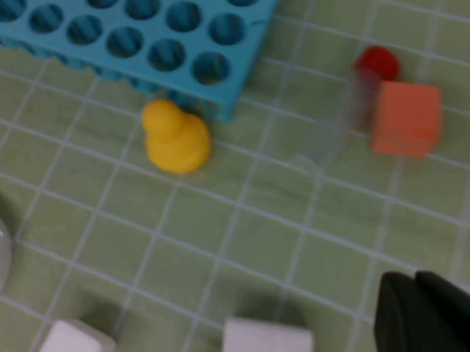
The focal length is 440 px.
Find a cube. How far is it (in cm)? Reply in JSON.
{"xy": [405, 118], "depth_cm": 30.7}
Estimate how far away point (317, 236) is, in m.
0.319
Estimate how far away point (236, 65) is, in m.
0.316
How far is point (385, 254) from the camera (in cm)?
31.0
